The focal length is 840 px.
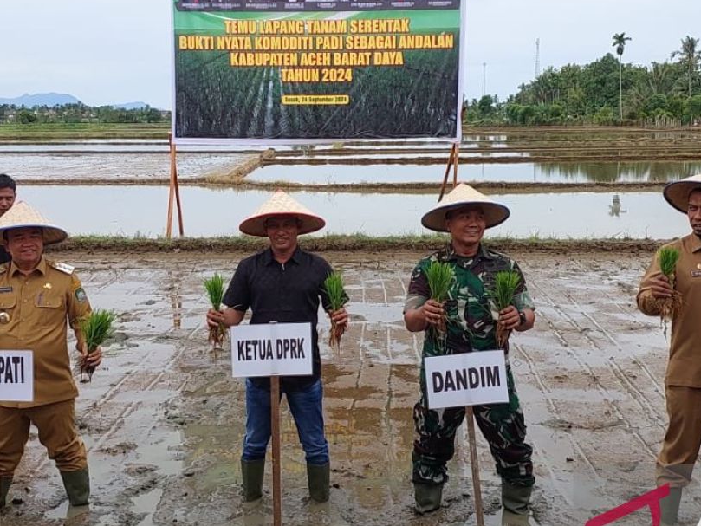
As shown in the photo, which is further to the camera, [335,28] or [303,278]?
[335,28]

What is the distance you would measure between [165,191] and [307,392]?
50.0 feet

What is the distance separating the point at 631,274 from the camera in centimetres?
952

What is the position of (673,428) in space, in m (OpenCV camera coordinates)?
(1.43, 0.73, 3.74)

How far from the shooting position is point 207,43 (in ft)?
35.6

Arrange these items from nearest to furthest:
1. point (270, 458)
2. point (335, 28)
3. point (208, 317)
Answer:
point (208, 317)
point (270, 458)
point (335, 28)

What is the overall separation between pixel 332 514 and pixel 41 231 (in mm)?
1909

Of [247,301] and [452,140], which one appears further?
[452,140]

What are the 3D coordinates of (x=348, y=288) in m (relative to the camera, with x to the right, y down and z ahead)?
(-0.02, 0.28, 8.96)

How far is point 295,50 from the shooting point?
10.8m

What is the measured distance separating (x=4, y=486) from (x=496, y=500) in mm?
2344

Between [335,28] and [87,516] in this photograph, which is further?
[335,28]

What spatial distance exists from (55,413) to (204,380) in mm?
2181

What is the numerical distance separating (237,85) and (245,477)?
786 cm

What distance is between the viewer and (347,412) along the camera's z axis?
534 centimetres

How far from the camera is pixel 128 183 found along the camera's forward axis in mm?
19641

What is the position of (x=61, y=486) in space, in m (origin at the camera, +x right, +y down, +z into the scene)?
(-1.48, 1.15, 4.30)

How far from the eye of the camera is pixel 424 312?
3.55 m

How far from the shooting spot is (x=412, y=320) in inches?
143

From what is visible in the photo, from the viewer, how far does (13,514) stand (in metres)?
3.96

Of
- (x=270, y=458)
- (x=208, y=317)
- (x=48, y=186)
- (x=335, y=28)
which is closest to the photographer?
(x=208, y=317)

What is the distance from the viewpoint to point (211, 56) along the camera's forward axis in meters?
10.9

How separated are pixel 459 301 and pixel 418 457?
772 millimetres
